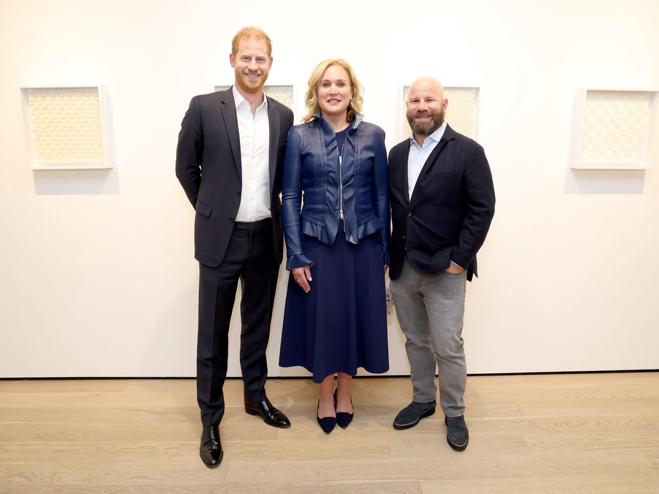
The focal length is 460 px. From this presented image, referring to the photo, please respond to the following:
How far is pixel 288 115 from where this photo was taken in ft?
7.20

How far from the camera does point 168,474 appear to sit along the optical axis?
1988mm

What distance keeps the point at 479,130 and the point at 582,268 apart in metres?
1.07

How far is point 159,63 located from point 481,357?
8.41 feet

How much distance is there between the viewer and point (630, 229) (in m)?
2.75

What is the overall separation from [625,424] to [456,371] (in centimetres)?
95

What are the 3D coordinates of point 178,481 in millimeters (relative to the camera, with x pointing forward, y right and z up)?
(1943, -636, -988)

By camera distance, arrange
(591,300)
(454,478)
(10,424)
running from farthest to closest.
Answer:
(591,300) > (10,424) > (454,478)

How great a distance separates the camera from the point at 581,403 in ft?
8.23

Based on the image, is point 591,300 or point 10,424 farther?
point 591,300

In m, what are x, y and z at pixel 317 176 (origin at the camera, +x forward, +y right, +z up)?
(2.09, -0.05, 0.32)

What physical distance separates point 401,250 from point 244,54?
44.0 inches

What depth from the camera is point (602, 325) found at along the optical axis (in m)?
2.85

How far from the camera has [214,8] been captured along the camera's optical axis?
2.50m

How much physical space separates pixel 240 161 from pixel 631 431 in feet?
7.52

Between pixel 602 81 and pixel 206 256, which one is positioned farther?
pixel 602 81

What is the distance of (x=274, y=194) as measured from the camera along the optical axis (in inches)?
83.9

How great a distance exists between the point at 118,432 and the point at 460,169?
6.81 feet

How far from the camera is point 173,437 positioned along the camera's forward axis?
88.7 inches

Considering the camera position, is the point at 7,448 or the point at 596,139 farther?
the point at 596,139

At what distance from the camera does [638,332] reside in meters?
2.86

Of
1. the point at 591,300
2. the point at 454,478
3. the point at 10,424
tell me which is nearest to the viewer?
the point at 454,478

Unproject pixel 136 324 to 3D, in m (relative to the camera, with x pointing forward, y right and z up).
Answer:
(2.83, -1.18, -0.48)
